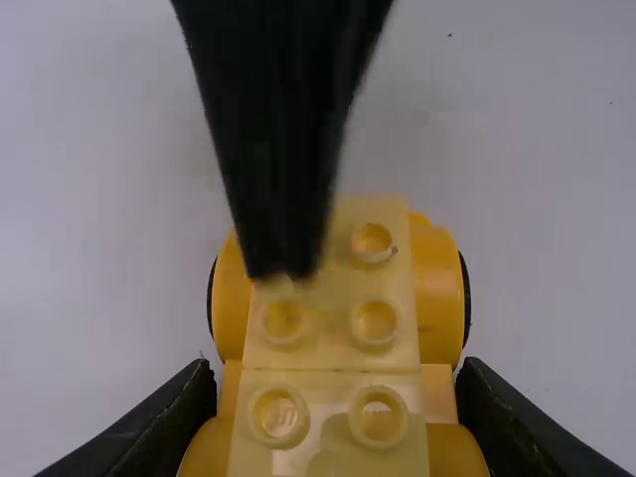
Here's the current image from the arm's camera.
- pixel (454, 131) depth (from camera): 14.9 centimetres
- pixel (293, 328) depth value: 7.1 centimetres
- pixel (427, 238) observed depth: 8.7 centimetres
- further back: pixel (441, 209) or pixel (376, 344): pixel (441, 209)
